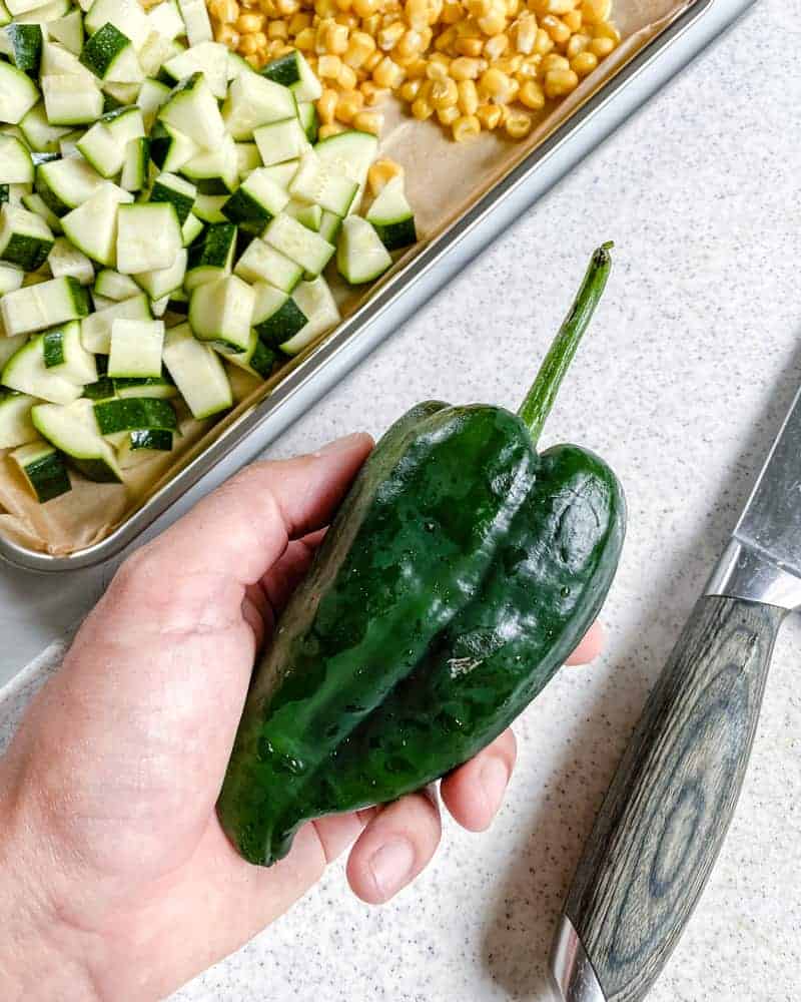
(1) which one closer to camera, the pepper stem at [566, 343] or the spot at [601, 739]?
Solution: the pepper stem at [566, 343]
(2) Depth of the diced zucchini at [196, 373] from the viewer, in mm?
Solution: approximately 426 millimetres
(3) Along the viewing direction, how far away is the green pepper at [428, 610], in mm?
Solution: approximately 324 millimetres
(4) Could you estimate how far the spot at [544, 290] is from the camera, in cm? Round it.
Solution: approximately 44 centimetres
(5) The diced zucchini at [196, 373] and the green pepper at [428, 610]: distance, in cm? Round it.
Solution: approximately 14 centimetres
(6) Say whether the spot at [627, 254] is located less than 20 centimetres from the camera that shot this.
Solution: no
